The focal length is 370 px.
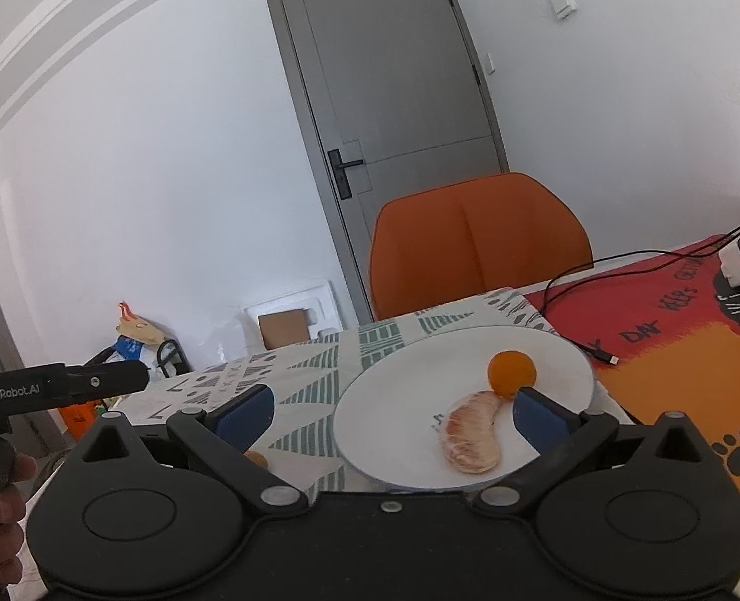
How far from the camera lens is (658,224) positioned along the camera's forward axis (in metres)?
0.69

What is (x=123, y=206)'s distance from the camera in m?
1.64

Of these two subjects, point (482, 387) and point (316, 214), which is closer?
point (482, 387)

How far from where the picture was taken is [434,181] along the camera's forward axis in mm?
1632

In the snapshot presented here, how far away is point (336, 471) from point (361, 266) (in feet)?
4.90

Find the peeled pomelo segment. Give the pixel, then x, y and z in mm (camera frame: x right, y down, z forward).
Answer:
[471, 438], at (70, 97, 242)

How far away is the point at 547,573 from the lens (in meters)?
0.04

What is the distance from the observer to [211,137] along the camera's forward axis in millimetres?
1561

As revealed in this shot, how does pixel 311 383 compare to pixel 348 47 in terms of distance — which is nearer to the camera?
pixel 311 383

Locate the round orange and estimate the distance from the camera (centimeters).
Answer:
(511, 373), 27.4 centimeters

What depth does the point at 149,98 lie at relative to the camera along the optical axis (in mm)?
1482

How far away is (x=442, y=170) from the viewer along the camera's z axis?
161.7cm

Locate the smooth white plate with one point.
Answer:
[381, 419]

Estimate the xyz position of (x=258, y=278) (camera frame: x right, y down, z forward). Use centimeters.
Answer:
(-54.2, -10.7, 176.6)

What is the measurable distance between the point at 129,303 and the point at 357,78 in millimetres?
1677

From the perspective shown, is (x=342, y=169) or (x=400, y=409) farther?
(x=342, y=169)

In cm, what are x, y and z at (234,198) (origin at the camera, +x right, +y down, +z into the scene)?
(-64.7, -48.2, 165.2)

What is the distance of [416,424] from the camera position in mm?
300

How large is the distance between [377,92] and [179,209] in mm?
1104

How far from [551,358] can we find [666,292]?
9.74 inches
